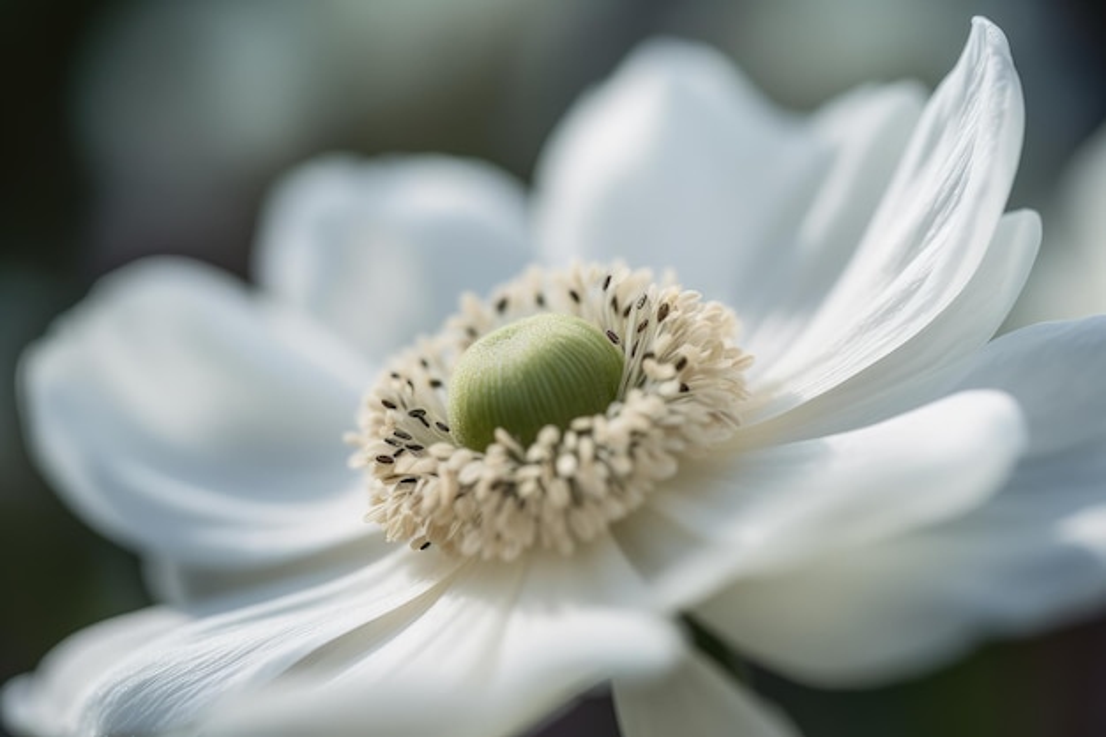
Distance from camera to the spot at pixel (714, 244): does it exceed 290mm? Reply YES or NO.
NO.
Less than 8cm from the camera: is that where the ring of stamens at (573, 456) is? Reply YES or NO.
NO.
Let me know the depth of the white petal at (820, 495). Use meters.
0.108m.
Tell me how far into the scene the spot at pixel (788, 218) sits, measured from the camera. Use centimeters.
15.6cm.
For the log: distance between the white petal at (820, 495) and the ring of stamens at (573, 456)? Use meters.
0.022m.
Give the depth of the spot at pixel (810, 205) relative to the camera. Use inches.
6.1in.
